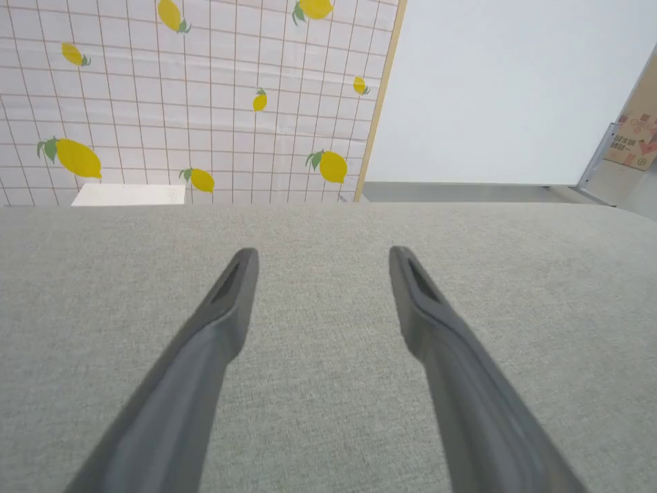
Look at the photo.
I need the actual distance from the cardboard box @ (x=653, y=116) to point (x=615, y=42), not the on-screen one. [cm] Answer in JSON. Answer: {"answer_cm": 131.0}
Order the cardboard box @ (x=653, y=116) and point (x=615, y=42) by distance to the camera: which is closest? Answer in JSON. Answer: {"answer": "point (x=615, y=42)"}
So how far is point (x=645, y=368) from point (x=535, y=136)? [cm] Answer in JSON. Answer: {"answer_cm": 129.6}
Not the pixel distance, the real one: how far is point (x=599, y=92) from point (x=337, y=163)? [cm] Answer in JSON. Answer: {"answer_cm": 112.1}
Could you estimate how far point (x=452, y=361) is from the camera? [cm] Answer in JSON. Answer: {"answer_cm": 7.0}
Which of these is closer to the viewer: point (x=645, y=368) or point (x=599, y=92)? Answer in JSON. Answer: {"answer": "point (x=645, y=368)"}
How far would I have to move to get from point (x=402, y=387) to point (x=452, y=361) in a straight line? [cm] Answer in JSON. Answer: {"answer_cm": 13.0}
Is the gap between the camera and point (x=337, y=163) smaller than 200 centimeters? Answer in JSON. Answer: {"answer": true}
